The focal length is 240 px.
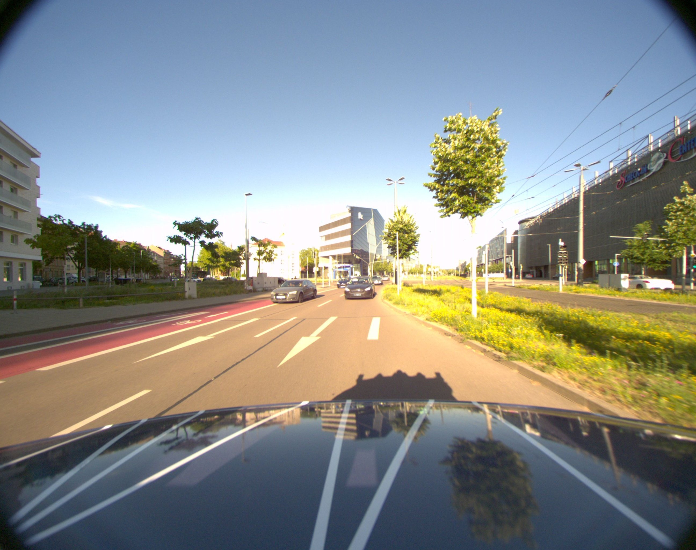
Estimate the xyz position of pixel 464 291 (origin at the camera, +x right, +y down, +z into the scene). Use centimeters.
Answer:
(901, 106, 1916)

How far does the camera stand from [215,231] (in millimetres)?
19584

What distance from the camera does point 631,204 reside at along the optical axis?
5004 centimetres

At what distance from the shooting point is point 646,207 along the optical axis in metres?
42.5

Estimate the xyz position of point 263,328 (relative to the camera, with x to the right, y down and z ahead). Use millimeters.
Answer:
(-2898, 1697, 8270)

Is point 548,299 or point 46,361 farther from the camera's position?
point 548,299

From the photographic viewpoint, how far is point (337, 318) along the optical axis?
31.2ft

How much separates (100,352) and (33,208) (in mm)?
42535

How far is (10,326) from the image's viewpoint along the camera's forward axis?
8611 millimetres

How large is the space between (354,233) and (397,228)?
5666cm

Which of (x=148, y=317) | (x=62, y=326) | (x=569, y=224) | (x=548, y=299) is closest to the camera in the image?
(x=62, y=326)

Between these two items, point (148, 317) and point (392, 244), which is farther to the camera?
point (392, 244)

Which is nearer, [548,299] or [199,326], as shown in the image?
[199,326]

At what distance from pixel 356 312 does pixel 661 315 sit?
1132 centimetres

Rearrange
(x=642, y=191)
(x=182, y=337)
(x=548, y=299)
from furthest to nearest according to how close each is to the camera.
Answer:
(x=642, y=191)
(x=548, y=299)
(x=182, y=337)

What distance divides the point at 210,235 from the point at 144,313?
961cm

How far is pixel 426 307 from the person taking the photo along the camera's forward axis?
33.7 ft

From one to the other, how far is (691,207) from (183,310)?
95.1ft

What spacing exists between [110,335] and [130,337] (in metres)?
0.98

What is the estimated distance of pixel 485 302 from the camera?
1211cm

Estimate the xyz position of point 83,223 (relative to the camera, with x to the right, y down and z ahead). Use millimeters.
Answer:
(-48074, -9831, 44115)

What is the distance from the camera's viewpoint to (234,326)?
874 cm

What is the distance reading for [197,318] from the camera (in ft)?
34.9
